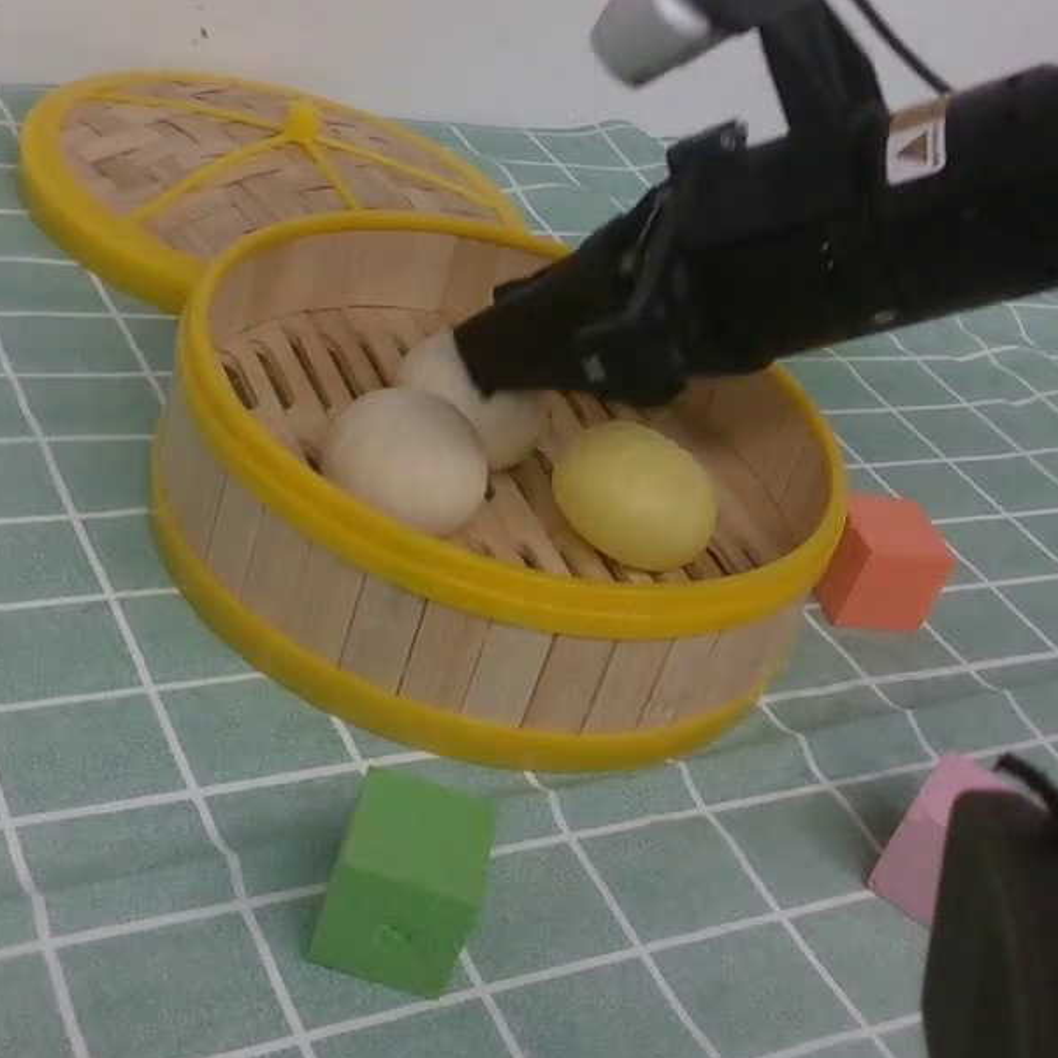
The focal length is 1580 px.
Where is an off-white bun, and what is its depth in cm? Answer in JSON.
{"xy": [401, 459], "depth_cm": 46.0}
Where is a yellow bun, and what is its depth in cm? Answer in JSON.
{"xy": [635, 494], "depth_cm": 48.9}
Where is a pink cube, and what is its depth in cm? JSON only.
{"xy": [909, 863], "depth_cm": 44.0}
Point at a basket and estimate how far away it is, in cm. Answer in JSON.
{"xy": [510, 652], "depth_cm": 42.8}
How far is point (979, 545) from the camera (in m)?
0.633
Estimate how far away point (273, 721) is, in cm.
44.0
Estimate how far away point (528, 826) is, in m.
0.435
